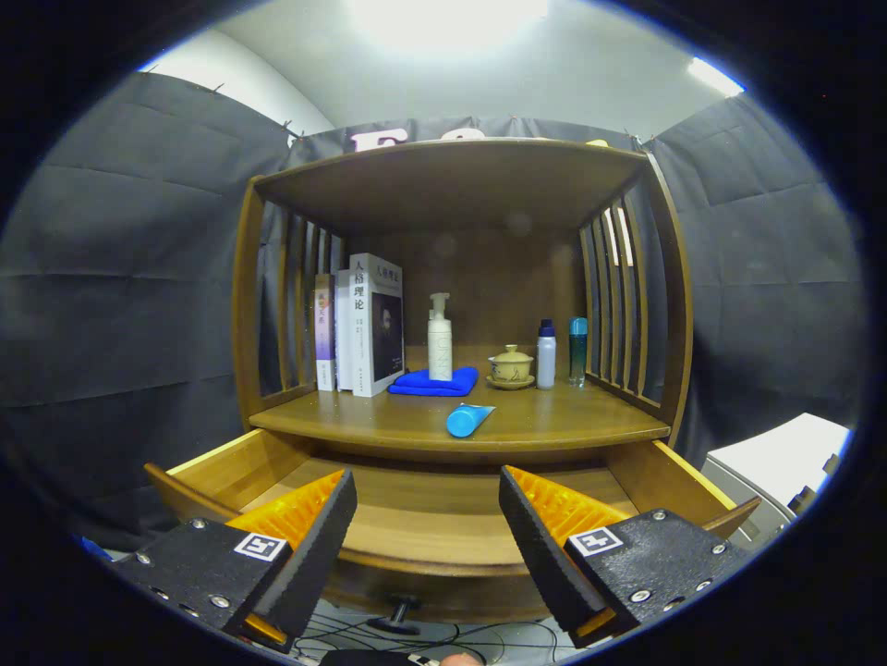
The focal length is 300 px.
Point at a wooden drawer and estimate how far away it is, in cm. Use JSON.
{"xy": [428, 548], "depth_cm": 24.5}
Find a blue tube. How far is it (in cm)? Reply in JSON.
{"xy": [469, 414], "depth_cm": 29.9}
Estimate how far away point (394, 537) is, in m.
0.265
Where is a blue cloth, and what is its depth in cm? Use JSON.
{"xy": [416, 385], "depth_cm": 50.0}
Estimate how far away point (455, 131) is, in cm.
109.3
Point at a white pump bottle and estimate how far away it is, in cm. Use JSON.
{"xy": [440, 325], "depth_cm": 53.7}
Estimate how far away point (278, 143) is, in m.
0.989
